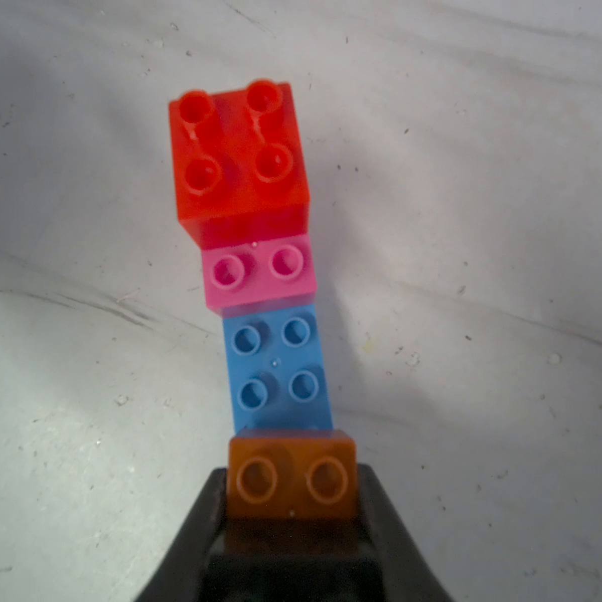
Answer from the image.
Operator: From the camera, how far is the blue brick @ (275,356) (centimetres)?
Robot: 10.6 centimetres
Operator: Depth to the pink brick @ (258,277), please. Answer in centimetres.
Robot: 9.2 centimetres
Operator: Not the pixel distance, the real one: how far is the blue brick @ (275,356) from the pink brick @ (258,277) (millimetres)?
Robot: 27 millimetres
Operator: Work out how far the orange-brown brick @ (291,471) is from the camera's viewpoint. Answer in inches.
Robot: 3.2 inches
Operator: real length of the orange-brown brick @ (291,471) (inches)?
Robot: 1.2 inches
